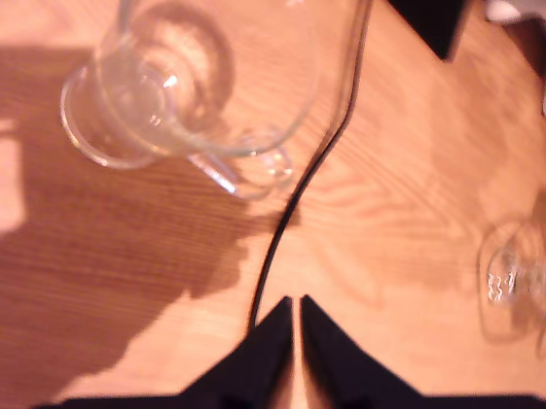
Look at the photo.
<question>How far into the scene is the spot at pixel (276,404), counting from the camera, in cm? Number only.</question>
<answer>9.5</answer>
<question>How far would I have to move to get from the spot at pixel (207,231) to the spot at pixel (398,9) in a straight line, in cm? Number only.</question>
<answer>22.6</answer>
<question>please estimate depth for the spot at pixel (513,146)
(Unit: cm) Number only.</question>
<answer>42.3</answer>
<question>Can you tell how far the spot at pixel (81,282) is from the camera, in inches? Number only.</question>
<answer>8.2</answer>
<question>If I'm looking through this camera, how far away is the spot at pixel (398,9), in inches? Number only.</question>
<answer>13.1</answer>
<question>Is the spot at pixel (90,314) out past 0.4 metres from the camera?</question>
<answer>No.</answer>
